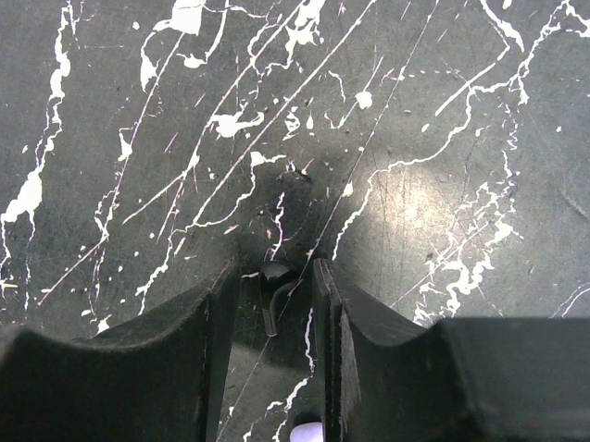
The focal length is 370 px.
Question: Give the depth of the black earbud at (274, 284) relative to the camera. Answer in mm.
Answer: 156

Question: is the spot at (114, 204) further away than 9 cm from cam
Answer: yes

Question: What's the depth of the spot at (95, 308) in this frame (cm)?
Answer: 16.6

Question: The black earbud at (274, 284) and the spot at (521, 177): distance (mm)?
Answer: 109

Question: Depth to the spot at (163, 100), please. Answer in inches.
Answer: 6.0

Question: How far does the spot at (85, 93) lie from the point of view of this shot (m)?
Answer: 0.156

